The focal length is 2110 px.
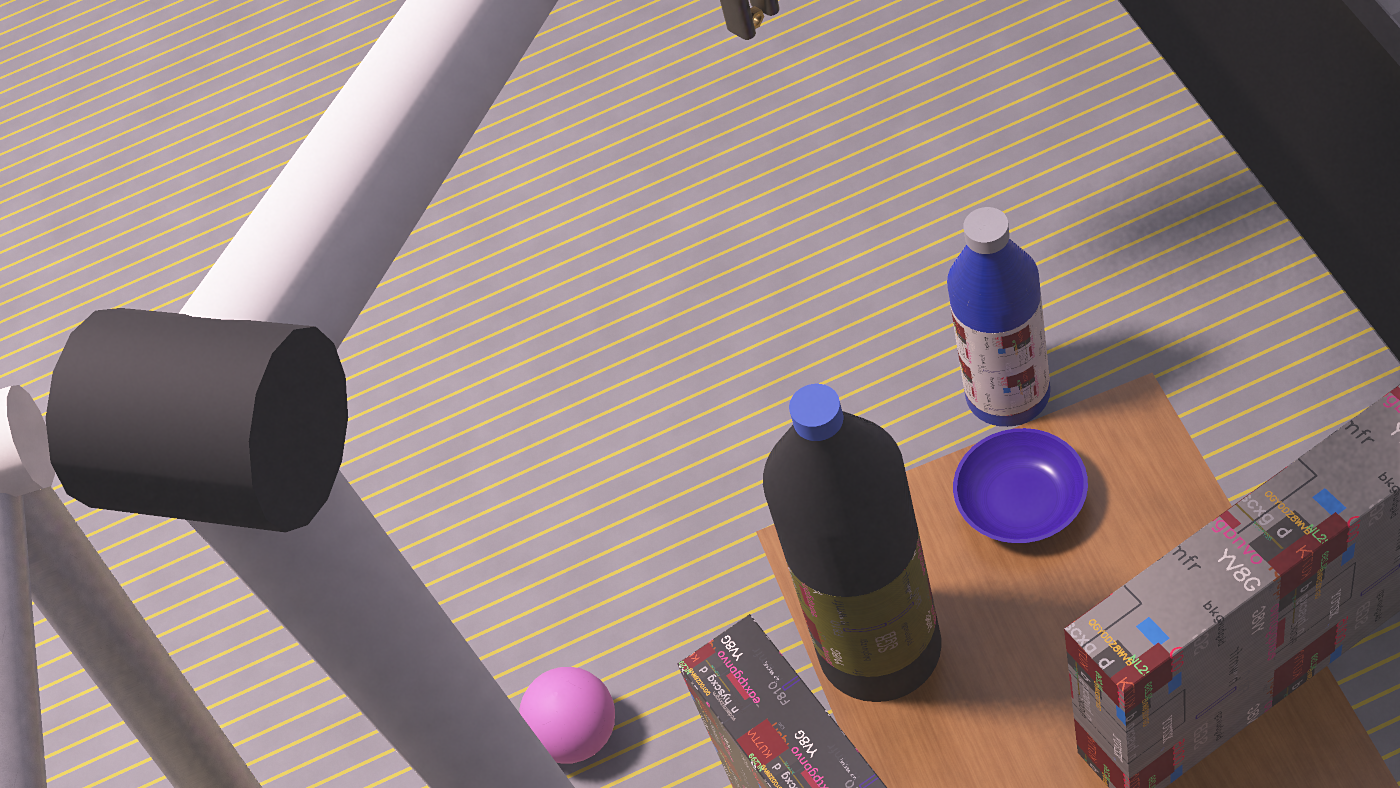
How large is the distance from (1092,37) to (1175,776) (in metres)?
0.67

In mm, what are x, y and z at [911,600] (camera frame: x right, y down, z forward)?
(138, 135, 1371)

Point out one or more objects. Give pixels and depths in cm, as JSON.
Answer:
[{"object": "bowl", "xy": [1020, 485], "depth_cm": 153.0}]

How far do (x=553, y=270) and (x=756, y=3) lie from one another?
0.42 meters

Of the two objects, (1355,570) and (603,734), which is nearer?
(1355,570)

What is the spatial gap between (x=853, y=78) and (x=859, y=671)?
581 millimetres

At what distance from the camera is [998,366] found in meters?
1.50

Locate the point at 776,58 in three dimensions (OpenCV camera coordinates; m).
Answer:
(0.066, -0.289, 1.814)

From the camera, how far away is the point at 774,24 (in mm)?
1836

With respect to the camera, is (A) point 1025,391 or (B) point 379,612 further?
(A) point 1025,391

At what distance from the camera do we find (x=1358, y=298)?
5.935ft

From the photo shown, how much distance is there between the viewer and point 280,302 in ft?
2.51

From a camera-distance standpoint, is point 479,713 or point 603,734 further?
point 603,734

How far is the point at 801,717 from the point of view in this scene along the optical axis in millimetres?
1152

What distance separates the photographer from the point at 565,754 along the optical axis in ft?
4.73

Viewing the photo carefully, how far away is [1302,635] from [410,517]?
2.202ft

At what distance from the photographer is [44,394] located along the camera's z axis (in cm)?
176.3

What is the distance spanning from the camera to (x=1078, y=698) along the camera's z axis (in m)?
1.33
